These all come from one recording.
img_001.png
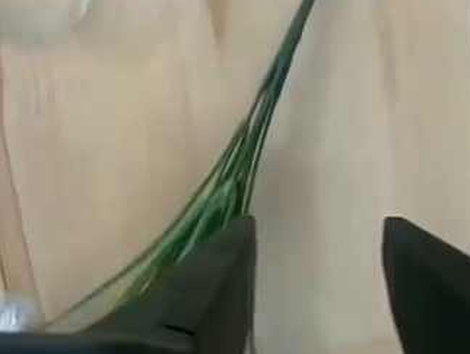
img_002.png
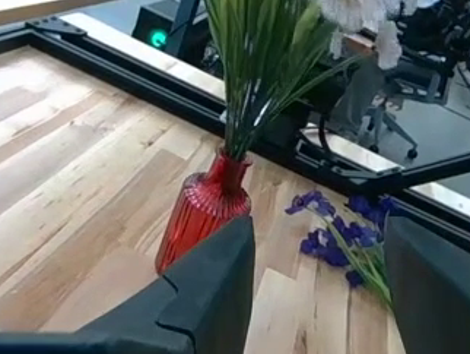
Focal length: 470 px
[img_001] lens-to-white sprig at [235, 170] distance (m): 0.206
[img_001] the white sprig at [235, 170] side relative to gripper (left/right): left
